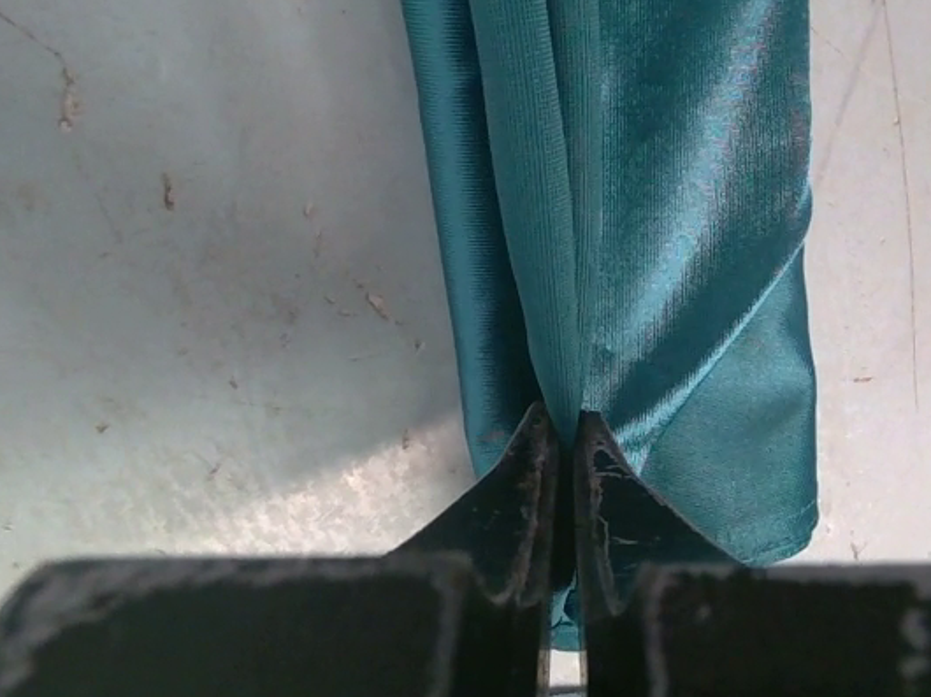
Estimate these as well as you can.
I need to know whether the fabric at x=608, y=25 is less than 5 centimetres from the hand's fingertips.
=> No.
